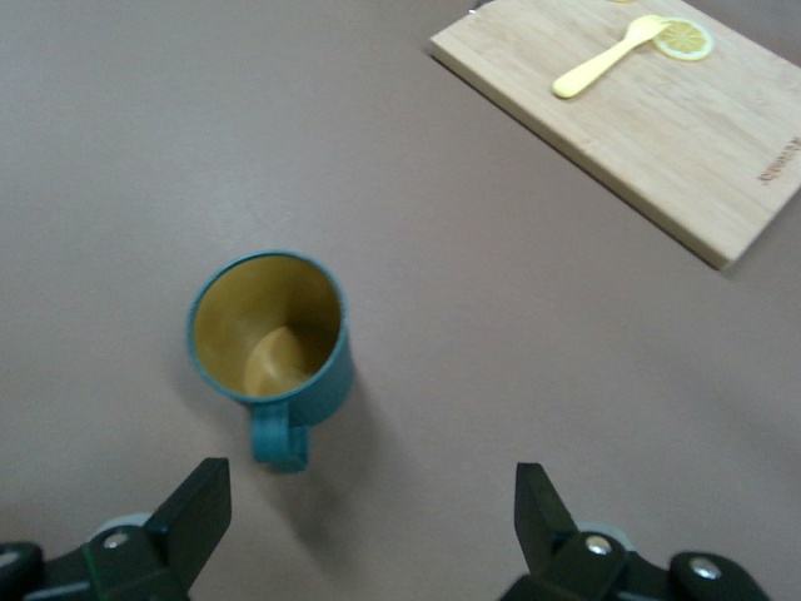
The planar move that aligns the end effector with the cup at <268, 344> is 9 centimetres to the left and 2 centimetres up.
Horizontally, the cutting board at <693, 143> is offset from the gripper to the right.
For the fingertips to be even with the cup at <268, 344>, the arm must advance 18 centimetres.
In this camera frame, the fingers aim at the cutting board at <693, 143> once they move up.
